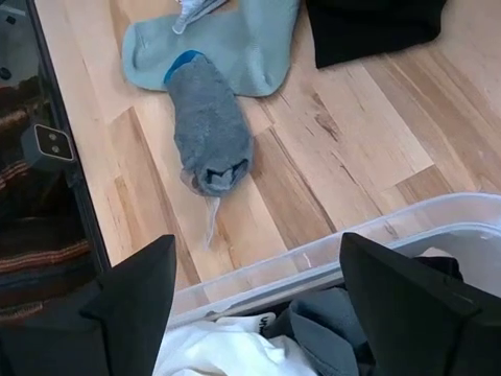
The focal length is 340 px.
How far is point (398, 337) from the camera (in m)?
0.076
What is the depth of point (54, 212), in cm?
61.4
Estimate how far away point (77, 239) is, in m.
0.543
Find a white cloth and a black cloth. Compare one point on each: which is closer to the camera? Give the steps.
White cloth: pixel (221, 348), depth: about 16.5 cm
Black cloth: pixel (361, 27), depth: about 27.5 cm
Compare the depths: 16.5 < 27.5
Closer: white cloth
